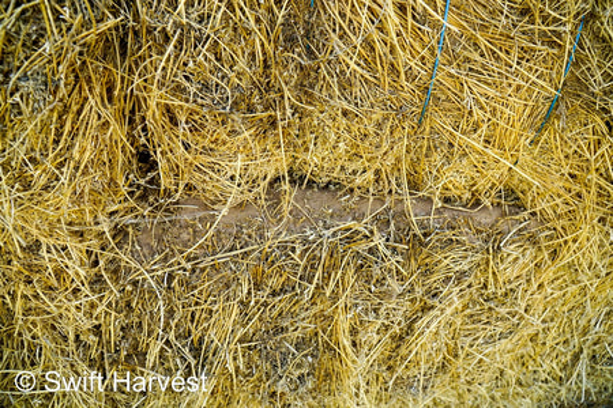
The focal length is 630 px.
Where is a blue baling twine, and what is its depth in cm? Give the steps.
Location: (559, 90)
Edge pixels: (531, 144), (582, 18)
Apparent span = √((582 − 531)² + (144 − 18)²) = 136 px
Actual span ≈ 19.0 cm
Depth = focal length × actual span ÷ apparent span = 630 × 19.0 ÷ 136 = 88.0 cm
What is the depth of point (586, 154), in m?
0.938
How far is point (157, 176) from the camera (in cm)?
89.9
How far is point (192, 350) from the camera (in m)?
0.912
